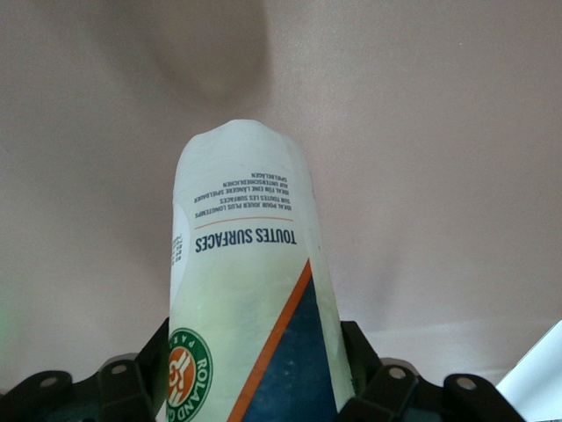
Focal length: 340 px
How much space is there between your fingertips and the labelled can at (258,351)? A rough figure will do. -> ~6 cm
